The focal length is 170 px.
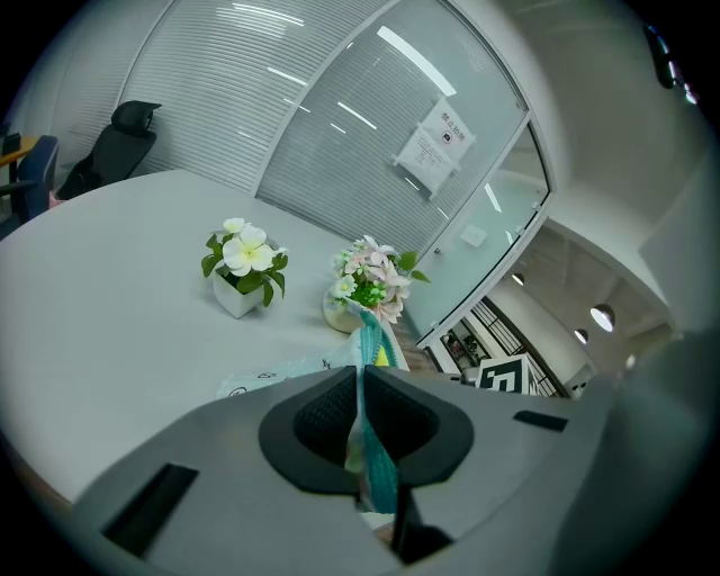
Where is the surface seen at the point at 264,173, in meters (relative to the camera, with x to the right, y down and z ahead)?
(-0.439, -0.518, 0.647)

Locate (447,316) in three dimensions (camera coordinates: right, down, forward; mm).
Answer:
(994, 361, 1778)

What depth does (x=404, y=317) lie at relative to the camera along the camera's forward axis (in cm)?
230.6

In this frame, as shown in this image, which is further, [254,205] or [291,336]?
[254,205]

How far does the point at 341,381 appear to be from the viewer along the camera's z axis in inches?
3.25

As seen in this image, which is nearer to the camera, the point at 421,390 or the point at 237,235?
the point at 421,390

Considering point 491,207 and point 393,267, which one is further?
point 491,207

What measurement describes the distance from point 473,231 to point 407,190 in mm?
1430

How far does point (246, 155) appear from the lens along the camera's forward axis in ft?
1.869

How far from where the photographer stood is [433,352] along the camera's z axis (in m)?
1.897

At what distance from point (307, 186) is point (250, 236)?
0.707 meters

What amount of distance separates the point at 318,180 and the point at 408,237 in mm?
647

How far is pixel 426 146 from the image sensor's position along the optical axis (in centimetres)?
71.6

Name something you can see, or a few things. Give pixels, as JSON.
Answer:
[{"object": "cloth", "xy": [371, 443]}]

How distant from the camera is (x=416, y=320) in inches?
83.90

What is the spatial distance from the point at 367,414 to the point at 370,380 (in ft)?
0.090

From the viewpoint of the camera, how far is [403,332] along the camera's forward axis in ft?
6.715

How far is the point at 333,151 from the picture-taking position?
2.202 feet
